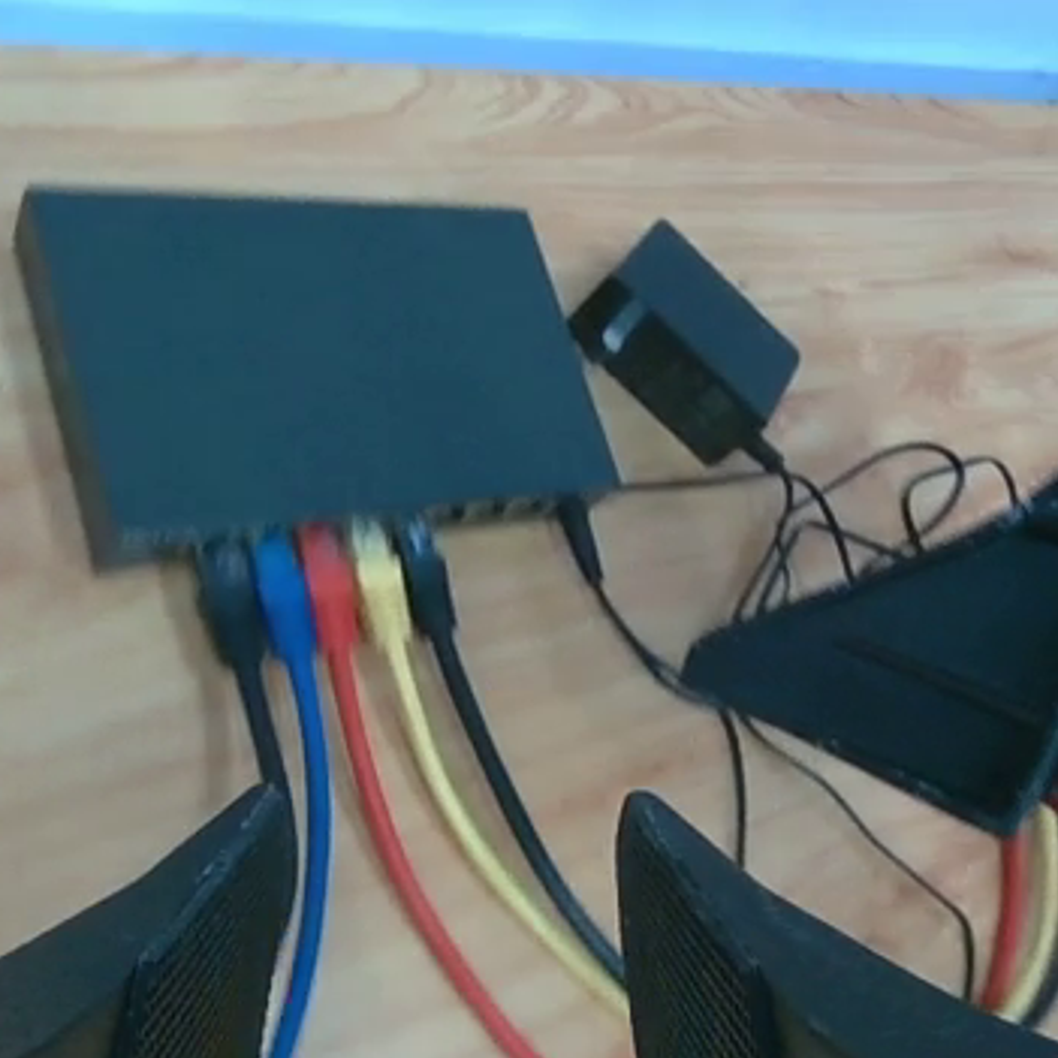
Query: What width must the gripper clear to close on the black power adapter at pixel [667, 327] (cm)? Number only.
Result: 7.0
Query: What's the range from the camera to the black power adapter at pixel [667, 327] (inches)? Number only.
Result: 15.1
